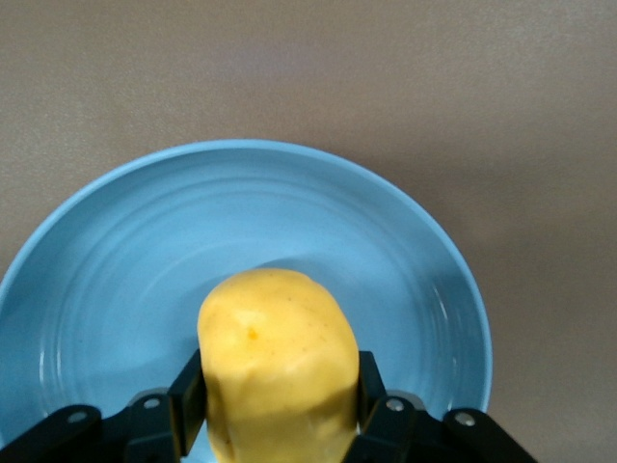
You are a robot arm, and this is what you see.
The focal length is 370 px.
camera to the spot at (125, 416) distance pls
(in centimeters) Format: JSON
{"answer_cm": 10.9}

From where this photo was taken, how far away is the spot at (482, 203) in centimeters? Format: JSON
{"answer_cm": 16.3}

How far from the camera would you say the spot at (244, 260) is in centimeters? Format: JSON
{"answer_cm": 15.9}

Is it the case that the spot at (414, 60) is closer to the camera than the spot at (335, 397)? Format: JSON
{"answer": false}

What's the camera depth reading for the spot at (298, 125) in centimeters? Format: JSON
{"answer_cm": 15.2}

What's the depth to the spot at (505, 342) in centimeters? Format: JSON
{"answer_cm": 17.6}

